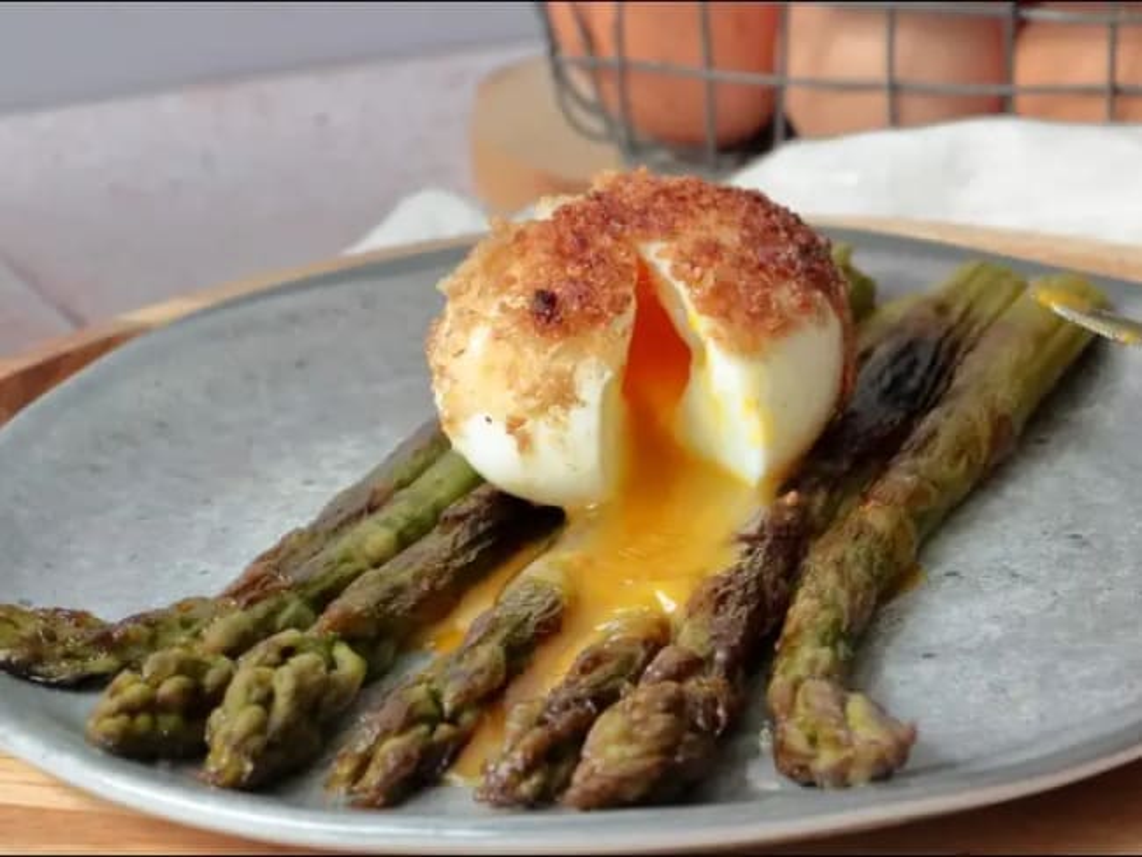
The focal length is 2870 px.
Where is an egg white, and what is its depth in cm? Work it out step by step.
Position in the image: (705, 415)
Endpoints: (459, 450), (842, 369)
Size in the image = sqrt((842 - 459)^2 + (450 - 369)^2) = 391 px
Physical size ≈ 5.3 cm
Depth = focal length * physical size / size in the image = 2870 * 5.3 / 391 = 38.9 cm
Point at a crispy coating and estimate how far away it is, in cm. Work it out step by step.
Position in the image: (592, 290)
Endpoints: (427, 343), (821, 237)
Size in the image = sqrt((821 - 427)^2 + (343 - 237)^2) = 408 px
Physical size ≈ 5.5 cm
Depth = focal length * physical size / size in the image = 2870 * 5.5 / 408 = 38.7 cm
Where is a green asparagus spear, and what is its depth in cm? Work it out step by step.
Position in the image: (770, 555)
Endpoints: (591, 808), (986, 266)
Size in the image = sqrt((986 - 591)^2 + (808 - 266)^2) = 671 px
Physical size ≈ 8.5 cm
Depth = focal length * physical size / size in the image = 2870 * 8.5 / 671 = 36.4 cm
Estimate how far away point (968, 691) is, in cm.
34.6
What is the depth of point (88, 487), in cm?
41.5
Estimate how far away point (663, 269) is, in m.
0.39
